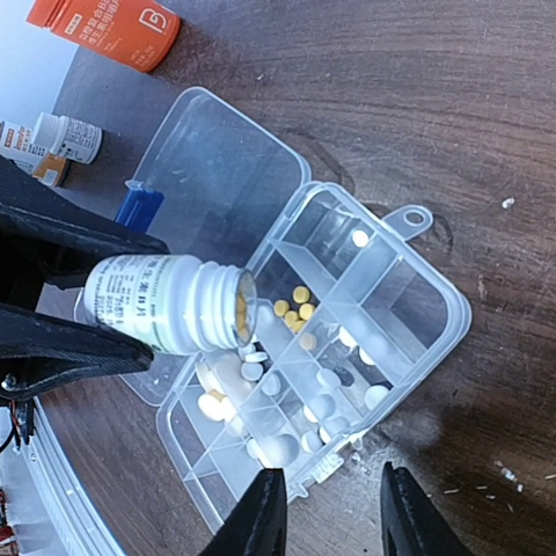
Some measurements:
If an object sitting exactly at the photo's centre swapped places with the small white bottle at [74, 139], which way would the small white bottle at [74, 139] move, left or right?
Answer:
right
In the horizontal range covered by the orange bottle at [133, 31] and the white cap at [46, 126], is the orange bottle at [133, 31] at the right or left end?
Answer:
right
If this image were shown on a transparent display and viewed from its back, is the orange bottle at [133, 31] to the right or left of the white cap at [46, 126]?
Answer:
left
